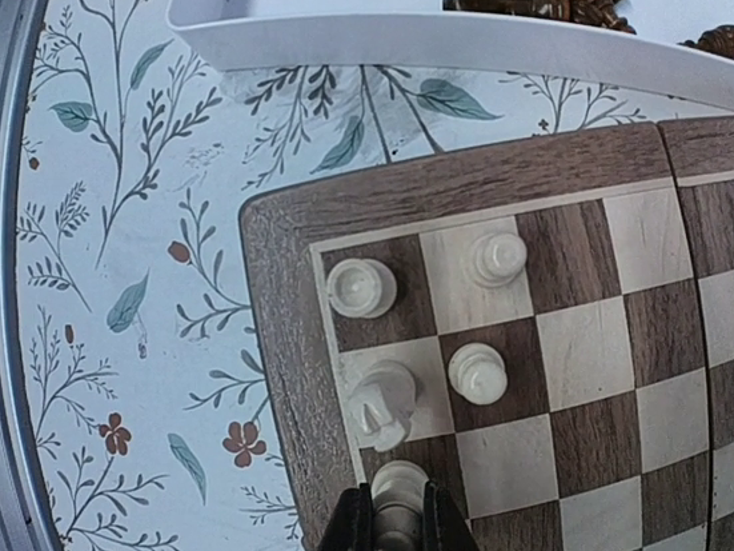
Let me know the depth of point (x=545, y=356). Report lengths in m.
0.127 metres
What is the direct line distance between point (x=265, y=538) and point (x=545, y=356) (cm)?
13.0 centimetres
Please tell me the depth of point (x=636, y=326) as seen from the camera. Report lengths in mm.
124 millimetres
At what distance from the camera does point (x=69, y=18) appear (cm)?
18.4 centimetres
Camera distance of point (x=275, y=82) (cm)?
16.7 centimetres
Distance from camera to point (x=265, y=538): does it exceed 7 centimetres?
yep
